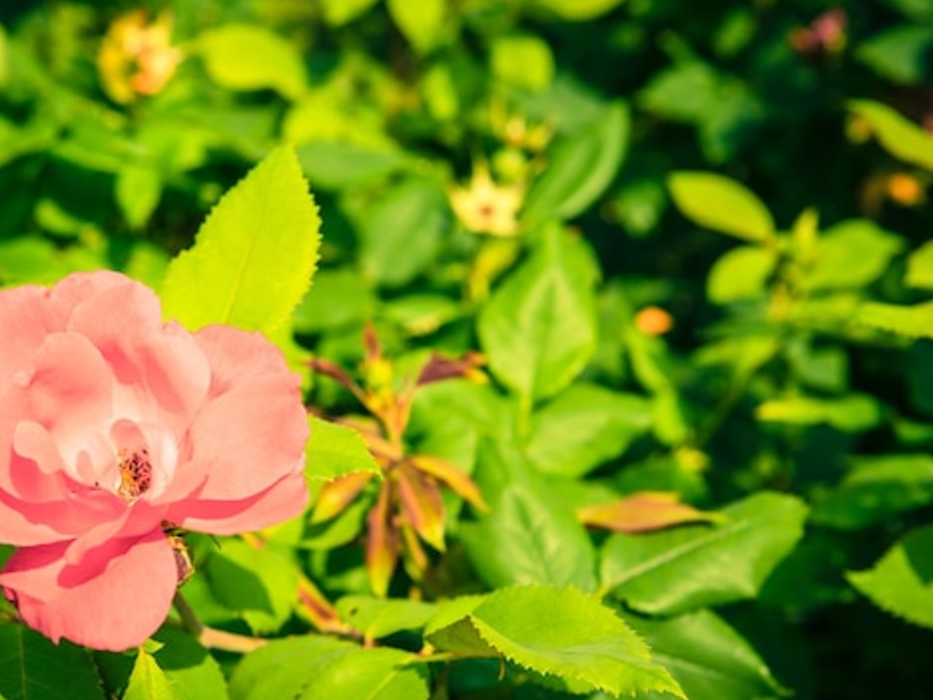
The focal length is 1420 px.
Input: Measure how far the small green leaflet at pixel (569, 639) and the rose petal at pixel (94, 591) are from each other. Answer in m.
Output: 0.092 m
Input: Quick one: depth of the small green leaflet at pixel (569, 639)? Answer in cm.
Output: 27.5 cm
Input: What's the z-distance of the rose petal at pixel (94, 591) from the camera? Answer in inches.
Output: 10.0 in
